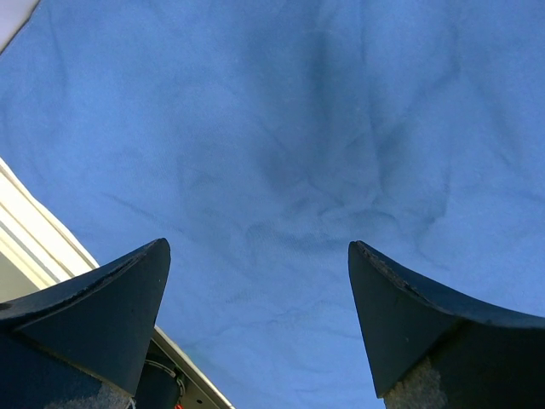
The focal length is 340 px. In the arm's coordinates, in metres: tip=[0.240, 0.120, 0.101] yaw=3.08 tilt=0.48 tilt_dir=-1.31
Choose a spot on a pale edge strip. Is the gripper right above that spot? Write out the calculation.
Pale edge strip: pixel (33, 231)
Going straight down, the gripper lands at: (285, 180)
Error right in the image ~ -0.223 m
Error up in the image ~ -0.064 m
Image right, in the arm's axes = (cos(yaw), sin(yaw)) = (cos(3.08), sin(3.08)) = (-0.998, 0.062)
Image up, in the arm's axes = (-sin(yaw), cos(yaw)) = (-0.062, -0.998)
Move = error right * image right + error up * image up = -0.223 * (-0.998, 0.062) + (-0.064) * (-0.062, -0.998) = (0.227, 0.050) m
Goal = tip + move = (0.240, 0.120) + (0.227, 0.050) = (0.467, 0.170) m
Distance to move = sqrt(0.227**2 + 0.050**2) = 0.232 m
Lined up (within 0.02 m)? 0.232 >= 0.02, so no
